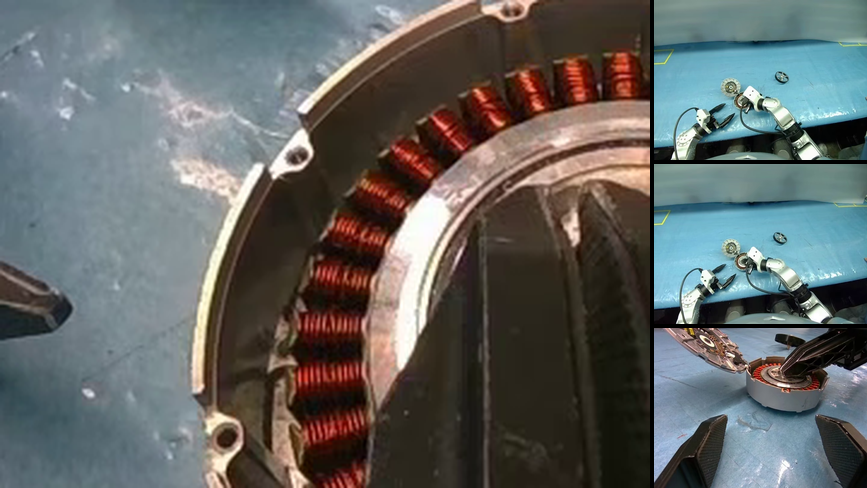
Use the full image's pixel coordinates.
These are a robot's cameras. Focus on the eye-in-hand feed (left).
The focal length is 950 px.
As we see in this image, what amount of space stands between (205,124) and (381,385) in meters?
0.069

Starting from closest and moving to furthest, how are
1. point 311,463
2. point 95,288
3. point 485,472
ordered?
point 485,472, point 311,463, point 95,288

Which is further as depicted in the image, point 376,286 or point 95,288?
point 95,288

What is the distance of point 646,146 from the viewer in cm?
11.5

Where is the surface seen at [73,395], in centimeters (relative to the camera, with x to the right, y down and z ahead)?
(-3.5, 2.1, 14.6)

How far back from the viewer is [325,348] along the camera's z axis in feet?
0.383

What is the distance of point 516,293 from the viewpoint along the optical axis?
0.076m

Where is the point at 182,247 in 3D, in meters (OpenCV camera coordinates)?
(-0.022, 0.000, 0.154)

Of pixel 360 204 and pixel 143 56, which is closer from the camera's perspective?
pixel 360 204

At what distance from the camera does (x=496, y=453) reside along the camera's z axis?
63mm

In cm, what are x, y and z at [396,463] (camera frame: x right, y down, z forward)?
(0.5, 1.5, 6.6)

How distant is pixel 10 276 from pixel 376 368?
46 millimetres

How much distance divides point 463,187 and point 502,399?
0.186 ft

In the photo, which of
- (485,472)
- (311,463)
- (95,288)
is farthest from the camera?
(95,288)

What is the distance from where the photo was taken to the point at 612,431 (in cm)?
6.7

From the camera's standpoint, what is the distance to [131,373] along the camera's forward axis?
0.146m

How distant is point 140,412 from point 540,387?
0.087 metres

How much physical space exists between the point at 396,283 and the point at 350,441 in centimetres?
1.9

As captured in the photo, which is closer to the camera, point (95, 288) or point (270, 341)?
point (270, 341)

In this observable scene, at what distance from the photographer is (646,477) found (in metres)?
0.061

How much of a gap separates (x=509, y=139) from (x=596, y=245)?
0.038 m

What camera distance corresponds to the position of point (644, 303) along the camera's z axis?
0.071m

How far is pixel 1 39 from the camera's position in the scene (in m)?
0.184
